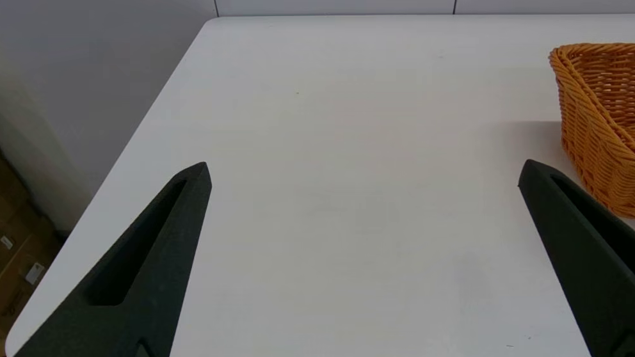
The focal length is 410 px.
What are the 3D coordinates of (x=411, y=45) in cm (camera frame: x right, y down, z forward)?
(14.0, -19.6, 60.8)

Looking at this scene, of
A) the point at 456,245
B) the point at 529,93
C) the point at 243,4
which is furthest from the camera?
the point at 243,4

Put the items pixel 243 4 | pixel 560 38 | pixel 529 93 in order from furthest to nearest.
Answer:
pixel 243 4 > pixel 560 38 > pixel 529 93

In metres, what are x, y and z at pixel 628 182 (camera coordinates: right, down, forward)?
(0.237, 0.003, 0.297)

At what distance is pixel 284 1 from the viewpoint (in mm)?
693

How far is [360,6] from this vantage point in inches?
27.23

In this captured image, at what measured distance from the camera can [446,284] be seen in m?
0.308

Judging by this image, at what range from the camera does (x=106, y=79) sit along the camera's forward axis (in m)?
0.802

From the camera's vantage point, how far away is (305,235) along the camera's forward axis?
35.2 cm

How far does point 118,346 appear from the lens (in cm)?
6.7

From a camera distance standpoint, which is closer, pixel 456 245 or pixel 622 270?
pixel 622 270

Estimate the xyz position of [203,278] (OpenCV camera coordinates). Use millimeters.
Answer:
(-88, 78, 324)

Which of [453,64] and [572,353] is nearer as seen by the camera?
[572,353]

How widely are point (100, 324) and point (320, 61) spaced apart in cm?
54.6

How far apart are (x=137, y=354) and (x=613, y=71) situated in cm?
48.8

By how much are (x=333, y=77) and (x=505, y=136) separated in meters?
0.228

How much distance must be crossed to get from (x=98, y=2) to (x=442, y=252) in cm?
68.8

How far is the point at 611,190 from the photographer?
0.325 meters

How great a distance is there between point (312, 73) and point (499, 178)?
28.2cm

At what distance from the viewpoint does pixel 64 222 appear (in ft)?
3.933

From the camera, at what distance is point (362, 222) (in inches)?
14.12

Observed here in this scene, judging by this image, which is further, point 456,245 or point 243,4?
point 243,4

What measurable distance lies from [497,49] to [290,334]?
1.678 ft
